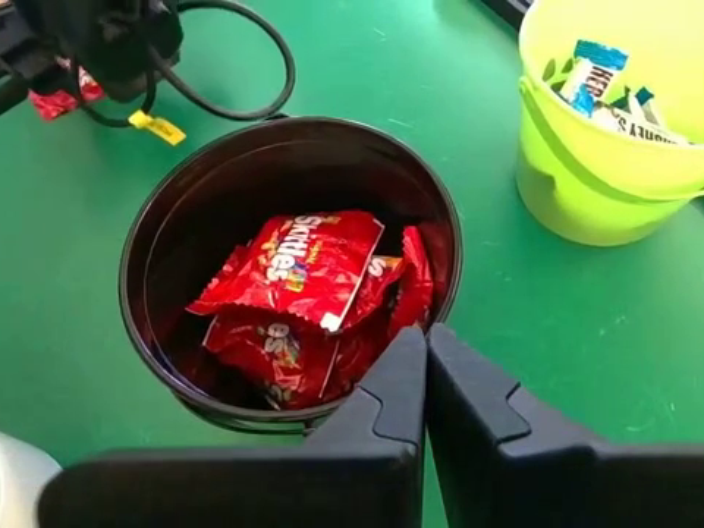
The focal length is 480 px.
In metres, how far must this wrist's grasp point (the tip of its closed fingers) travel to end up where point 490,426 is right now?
0.048

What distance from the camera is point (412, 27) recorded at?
0.443 meters

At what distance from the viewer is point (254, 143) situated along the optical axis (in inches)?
9.49

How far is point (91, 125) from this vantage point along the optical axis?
1.386 ft

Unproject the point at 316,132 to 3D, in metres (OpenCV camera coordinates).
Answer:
(-0.018, -0.066, 0.239)

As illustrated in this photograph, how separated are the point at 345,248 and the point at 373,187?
0.038 m

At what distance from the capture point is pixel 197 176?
238 millimetres

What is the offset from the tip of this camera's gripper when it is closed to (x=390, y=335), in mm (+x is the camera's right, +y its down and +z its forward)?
(1, 15, 115)

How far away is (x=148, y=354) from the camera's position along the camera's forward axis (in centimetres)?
18.8

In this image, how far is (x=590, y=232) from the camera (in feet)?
0.979

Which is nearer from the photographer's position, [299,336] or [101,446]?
[299,336]

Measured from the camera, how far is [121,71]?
326 mm

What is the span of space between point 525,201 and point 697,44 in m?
0.140

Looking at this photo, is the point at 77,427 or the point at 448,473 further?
the point at 77,427

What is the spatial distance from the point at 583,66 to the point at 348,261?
0.698 ft

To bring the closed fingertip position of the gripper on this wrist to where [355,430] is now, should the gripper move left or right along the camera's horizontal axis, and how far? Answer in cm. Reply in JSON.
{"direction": "left", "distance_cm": 1.7}

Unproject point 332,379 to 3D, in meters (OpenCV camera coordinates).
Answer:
(-0.010, 0.059, 0.245)

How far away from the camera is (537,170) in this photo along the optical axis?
0.287 m

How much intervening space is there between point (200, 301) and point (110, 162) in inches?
8.80

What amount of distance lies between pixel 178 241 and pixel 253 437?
0.121m

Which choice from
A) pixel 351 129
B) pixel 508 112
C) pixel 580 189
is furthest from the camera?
pixel 508 112

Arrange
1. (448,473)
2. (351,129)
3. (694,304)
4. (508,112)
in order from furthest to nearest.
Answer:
(508,112) → (694,304) → (351,129) → (448,473)

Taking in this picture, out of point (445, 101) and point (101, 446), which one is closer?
point (101, 446)

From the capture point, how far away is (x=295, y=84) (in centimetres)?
42.1

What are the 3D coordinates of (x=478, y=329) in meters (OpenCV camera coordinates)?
(0.080, 0.041, 0.296)

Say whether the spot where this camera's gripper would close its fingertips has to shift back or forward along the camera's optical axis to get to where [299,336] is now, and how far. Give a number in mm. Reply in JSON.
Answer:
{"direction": "forward", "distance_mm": 140}

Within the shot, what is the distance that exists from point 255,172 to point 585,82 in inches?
8.61
